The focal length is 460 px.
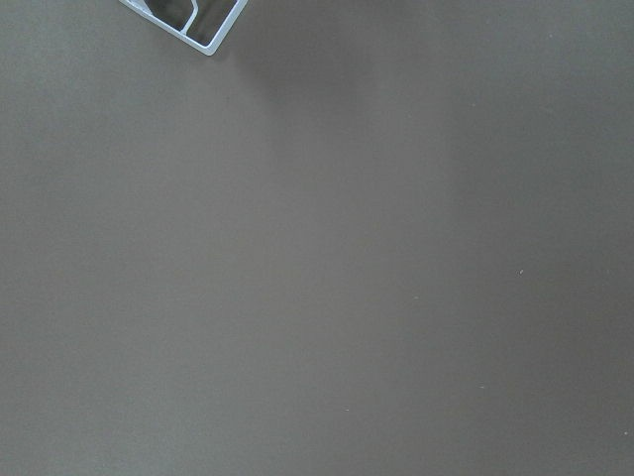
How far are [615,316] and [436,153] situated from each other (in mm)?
203

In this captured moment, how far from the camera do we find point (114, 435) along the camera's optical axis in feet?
1.233

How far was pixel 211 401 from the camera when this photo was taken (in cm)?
37.8

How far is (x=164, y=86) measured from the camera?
0.389 m

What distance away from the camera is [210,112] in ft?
1.275

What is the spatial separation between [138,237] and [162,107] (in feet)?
0.365

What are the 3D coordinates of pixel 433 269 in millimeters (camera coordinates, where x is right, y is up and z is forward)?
(97, -24, 385)

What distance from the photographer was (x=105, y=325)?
0.380 meters

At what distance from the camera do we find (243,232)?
384mm

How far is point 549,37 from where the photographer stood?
39.5 cm

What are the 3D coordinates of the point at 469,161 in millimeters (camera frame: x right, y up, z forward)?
(128, 67, 389)

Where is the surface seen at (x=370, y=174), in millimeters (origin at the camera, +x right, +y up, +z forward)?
(45, 56, 388)

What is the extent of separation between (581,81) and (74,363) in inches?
19.17

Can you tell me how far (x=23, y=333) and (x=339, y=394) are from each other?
0.265 meters

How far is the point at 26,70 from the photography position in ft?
1.276

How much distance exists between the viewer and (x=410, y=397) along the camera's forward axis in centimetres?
38.0

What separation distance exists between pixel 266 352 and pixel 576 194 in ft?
0.956

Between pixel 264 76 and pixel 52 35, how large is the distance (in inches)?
7.26
